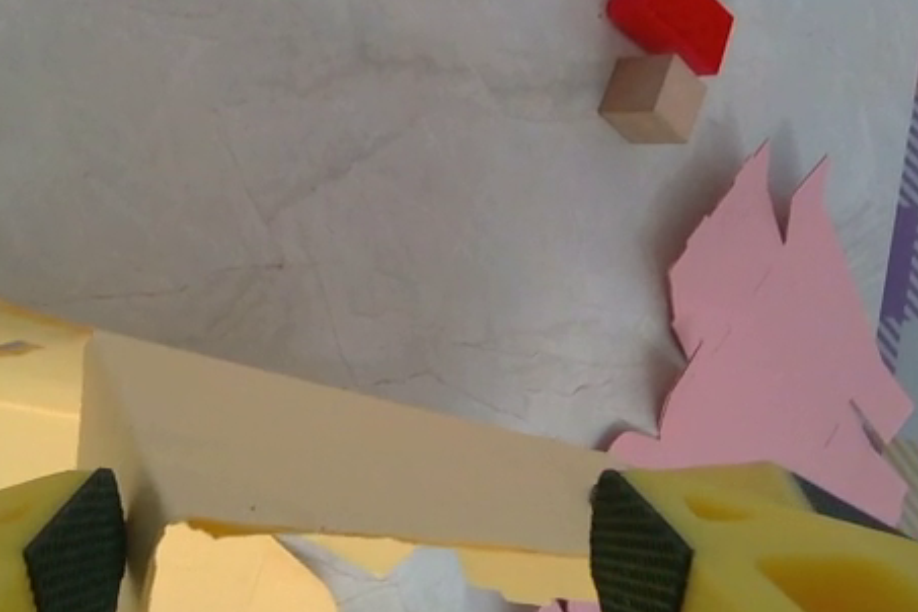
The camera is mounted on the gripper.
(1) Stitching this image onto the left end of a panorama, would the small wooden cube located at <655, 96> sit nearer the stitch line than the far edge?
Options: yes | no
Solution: yes
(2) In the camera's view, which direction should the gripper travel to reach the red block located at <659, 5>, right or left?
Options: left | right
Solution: right
